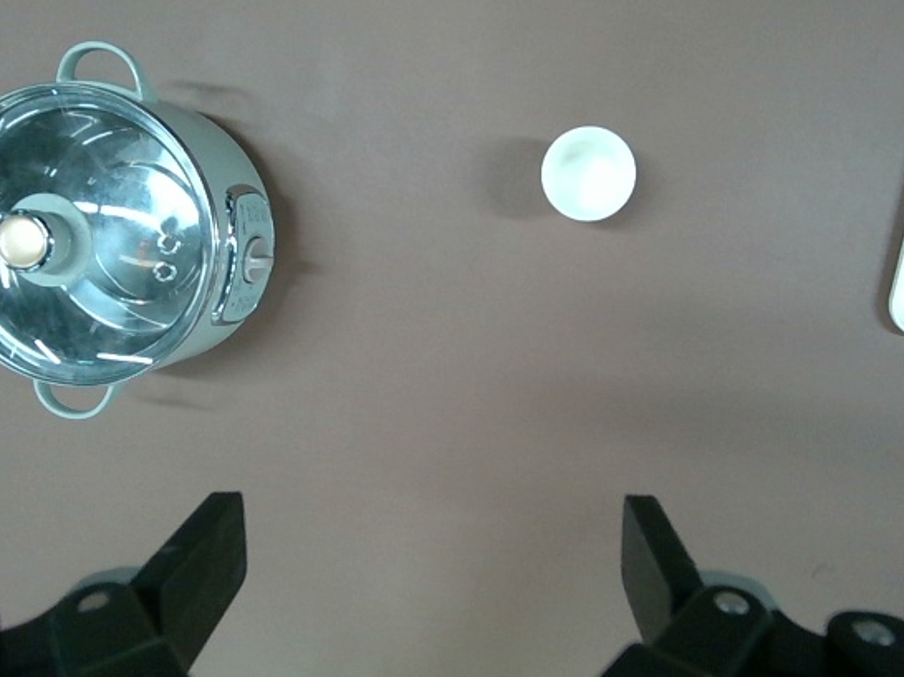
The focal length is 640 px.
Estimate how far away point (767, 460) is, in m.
0.630
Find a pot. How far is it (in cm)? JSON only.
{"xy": [106, 239], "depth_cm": 56.4}
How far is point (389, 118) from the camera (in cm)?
61.6
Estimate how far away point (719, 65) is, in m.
0.592
